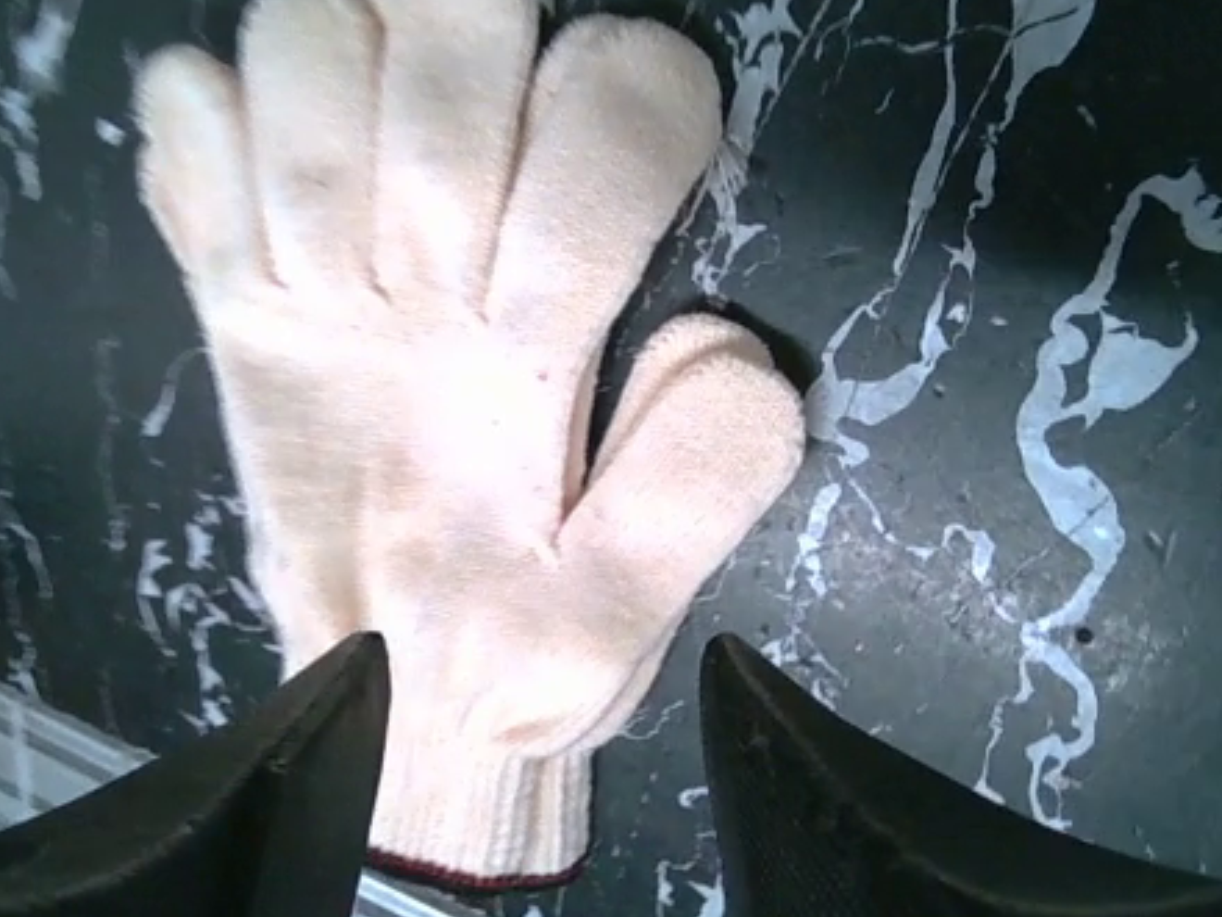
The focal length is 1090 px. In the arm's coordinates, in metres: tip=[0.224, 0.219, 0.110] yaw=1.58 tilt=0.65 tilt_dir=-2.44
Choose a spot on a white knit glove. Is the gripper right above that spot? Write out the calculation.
White knit glove: pixel (409, 226)
Spot straight below the gripper: (733, 476)
Offset right in the image ~ -0.076 m
Offset up in the image ~ 0.045 m
Image right, in the arm's axes = (cos(yaw), sin(yaw)) = (cos(1.58), sin(1.58)) = (-0.009, 1.000)
Image up, in the arm's axes = (-sin(yaw), cos(yaw)) = (-1.000, -0.009)
Move = offset right * image right + offset up * image up = -0.076 * (-0.009, 1.000) + 0.045 * (-1.000, -0.009) = (-0.044, -0.076) m
Target = tip + move = (0.224, 0.219) + (-0.044, -0.076) = (0.180, 0.143) m
Length of the move = sqrt((-0.044)**2 + (-0.076)**2) = 0.088 m
Lined up (within 0.02 m)? 0.088 >= 0.02, so no
